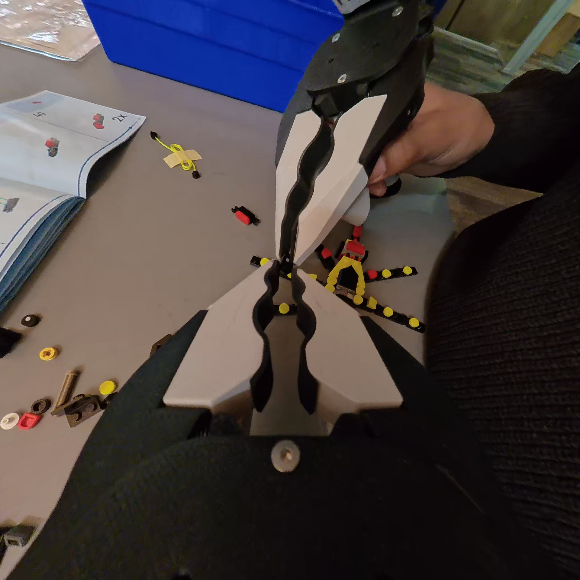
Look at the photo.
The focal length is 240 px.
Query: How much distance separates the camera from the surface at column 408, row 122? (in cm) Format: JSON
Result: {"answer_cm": 13.1}
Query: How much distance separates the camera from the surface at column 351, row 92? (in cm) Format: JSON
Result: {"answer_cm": 14.9}
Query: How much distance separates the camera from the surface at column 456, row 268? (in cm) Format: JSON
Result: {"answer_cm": 21.9}
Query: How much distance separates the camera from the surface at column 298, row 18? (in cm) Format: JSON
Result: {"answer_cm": 23.3}
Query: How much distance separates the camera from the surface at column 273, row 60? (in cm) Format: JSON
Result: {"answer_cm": 26.8}
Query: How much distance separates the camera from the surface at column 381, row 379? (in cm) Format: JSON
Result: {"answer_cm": 7.0}
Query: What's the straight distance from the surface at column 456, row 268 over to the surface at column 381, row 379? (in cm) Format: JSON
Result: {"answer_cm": 19.9}
